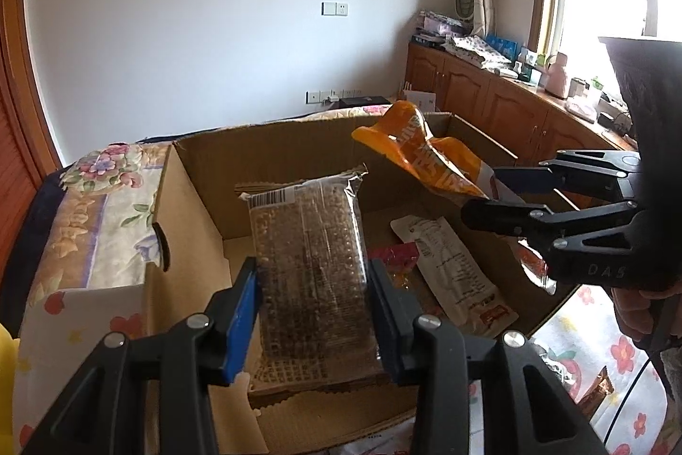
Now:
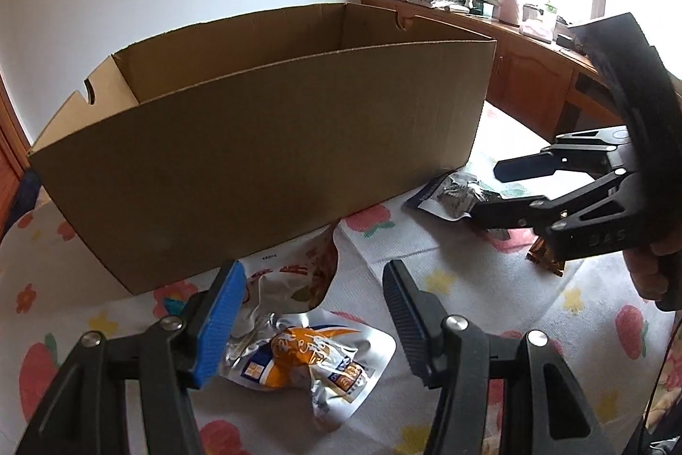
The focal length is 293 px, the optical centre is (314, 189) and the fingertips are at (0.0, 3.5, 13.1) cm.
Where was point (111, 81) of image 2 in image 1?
[177, 190]
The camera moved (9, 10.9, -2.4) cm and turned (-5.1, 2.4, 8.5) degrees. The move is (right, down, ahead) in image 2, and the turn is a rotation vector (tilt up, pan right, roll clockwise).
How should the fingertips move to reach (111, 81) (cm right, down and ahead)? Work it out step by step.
Same point in image 1: (177, 190)
Lens distortion: too large to triangulate
Depth ≈ 22.5 cm
Right of the camera ≈ -20.2 cm
Down from the camera ≈ -10.8 cm
Offset = (right, down, depth) - fingertips = (-20.2, -10.8, 22.5) - (0.0, 3.5, 13.1) = (-20.2, -14.3, 9.4) cm
Is that point where the fingertips would close? no
